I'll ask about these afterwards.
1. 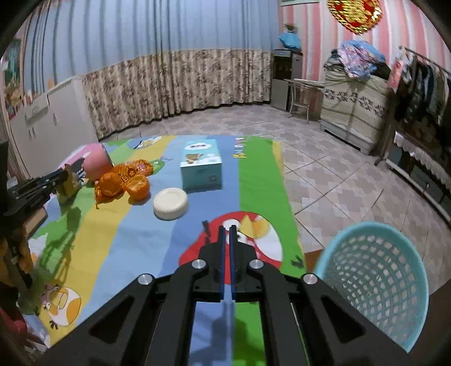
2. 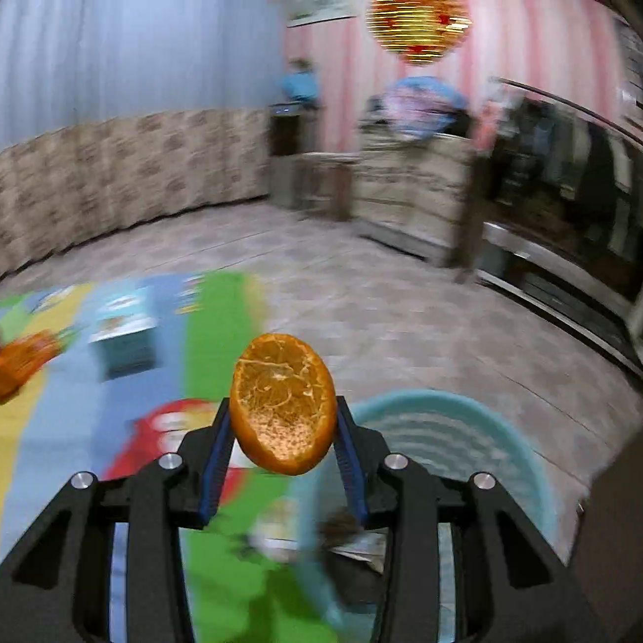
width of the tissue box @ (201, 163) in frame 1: 7 centimeters
